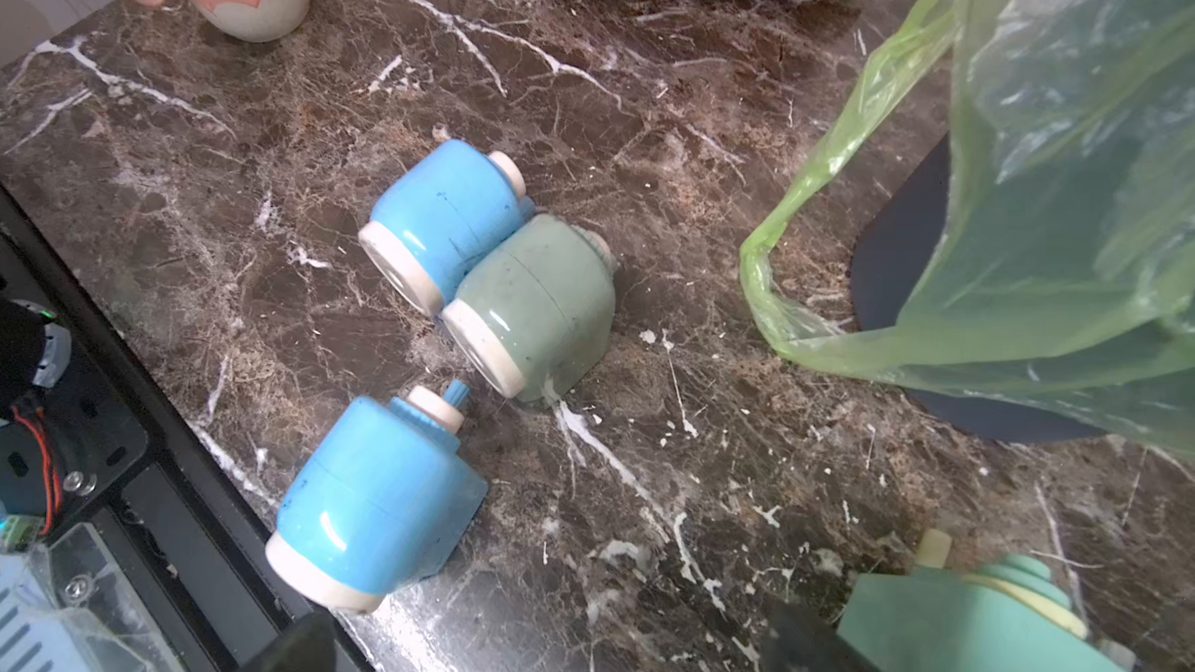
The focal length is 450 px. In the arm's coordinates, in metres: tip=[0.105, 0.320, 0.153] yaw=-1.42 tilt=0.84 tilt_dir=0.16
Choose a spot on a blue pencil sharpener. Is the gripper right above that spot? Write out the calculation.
Blue pencil sharpener: at (381, 502)
Spot straight below the gripper: (560, 593)
Gap right in the picture ≈ -0.065 m
Gap up in the picture ≈ 0.032 m
Picture right, in the arm's axes = (cos(yaw), sin(yaw)) = (cos(-1.42), sin(-1.42)) = (0.150, -0.989)
Picture up, in the arm's axes = (-sin(yaw), cos(yaw)) = (0.989, 0.150)
Move = gap right × picture right + gap up × picture up = -0.065 × (0.150, -0.989) + 0.032 × (0.989, 0.150) = (0.022, 0.069) m
New position = tip + move = (0.105, 0.320) + (0.022, 0.069) = (0.127, 0.389) m
Length of the move = √(0.022² + 0.069²) = 0.072 m
Lined up (within 0.02 m)? 0.072 ≥ 0.02, so no
